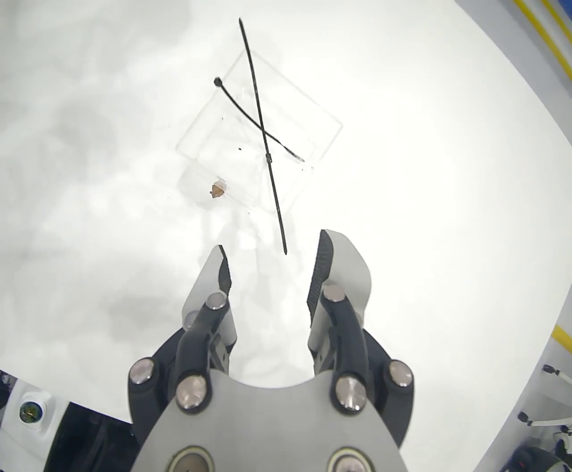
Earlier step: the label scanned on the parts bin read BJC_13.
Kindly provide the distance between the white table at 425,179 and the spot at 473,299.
173 mm.
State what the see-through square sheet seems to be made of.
It seems to be made of clear plastic or glass.
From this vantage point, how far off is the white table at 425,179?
244 mm.
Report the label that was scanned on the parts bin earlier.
The label scanned on the parts bin was BJC_13.
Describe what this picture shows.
A two-fingered gripper reaches over a white table towards two thin black strips crossing over a clear square sheet, with a small brown object nearby.
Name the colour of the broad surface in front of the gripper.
The broad surface is white.
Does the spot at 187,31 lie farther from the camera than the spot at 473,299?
No.
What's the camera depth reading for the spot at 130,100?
180 mm.
